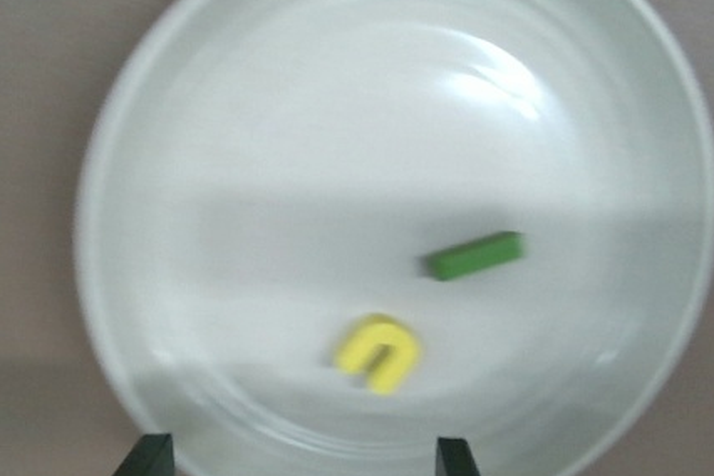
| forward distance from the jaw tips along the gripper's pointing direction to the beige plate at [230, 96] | 1.6 in. |
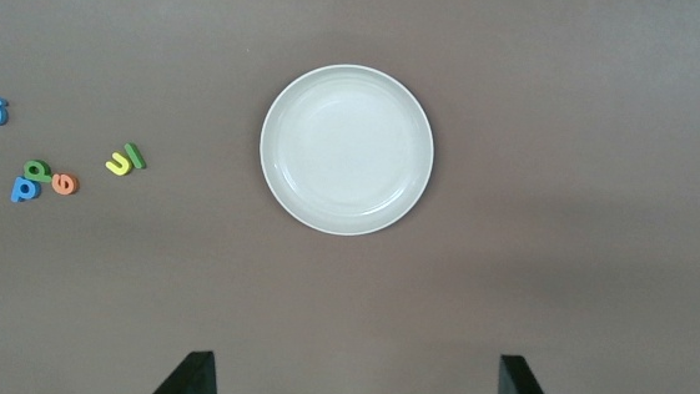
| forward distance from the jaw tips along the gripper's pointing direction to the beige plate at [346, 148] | 16.5 in. |
